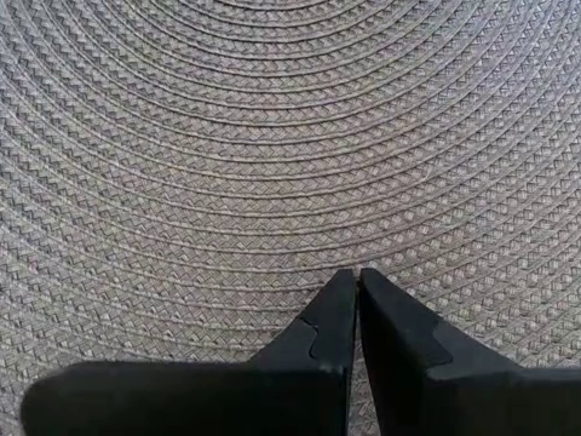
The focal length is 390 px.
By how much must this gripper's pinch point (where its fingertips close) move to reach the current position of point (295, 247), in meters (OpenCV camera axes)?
(-0.017, -0.012, 0.005)

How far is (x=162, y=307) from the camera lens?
0.11 m

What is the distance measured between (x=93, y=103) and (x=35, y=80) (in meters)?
0.02

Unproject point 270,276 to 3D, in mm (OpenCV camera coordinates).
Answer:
(-5, 17, 112)

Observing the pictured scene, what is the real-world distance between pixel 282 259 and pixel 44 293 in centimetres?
6.7

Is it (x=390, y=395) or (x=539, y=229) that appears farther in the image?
(x=539, y=229)

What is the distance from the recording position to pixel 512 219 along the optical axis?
11.0cm

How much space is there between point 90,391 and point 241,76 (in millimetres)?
104

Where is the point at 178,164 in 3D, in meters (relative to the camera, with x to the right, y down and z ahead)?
(-0.033, -0.016, 0.119)

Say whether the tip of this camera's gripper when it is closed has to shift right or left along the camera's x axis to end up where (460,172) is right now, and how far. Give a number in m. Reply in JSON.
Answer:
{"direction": "right", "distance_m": 0.032}

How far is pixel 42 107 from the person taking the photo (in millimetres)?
124

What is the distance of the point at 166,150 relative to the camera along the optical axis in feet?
0.39

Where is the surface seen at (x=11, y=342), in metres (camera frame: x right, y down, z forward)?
(-0.076, 0.034, 0.112)

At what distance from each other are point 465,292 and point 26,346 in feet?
0.40

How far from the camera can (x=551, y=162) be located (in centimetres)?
11.1

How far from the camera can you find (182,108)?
12.2cm

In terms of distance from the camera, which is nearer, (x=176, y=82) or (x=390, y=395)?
(x=390, y=395)

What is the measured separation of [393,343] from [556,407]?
3.8 cm

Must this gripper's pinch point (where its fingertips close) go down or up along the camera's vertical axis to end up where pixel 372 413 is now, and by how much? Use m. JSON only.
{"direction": "down", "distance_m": 0.035}

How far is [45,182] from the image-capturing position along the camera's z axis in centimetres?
12.0

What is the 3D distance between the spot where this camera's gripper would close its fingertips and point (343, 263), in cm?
0.9

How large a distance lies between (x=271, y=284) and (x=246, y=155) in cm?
3.8

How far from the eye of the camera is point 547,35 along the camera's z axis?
0.12 m

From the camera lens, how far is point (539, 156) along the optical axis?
11.2 cm
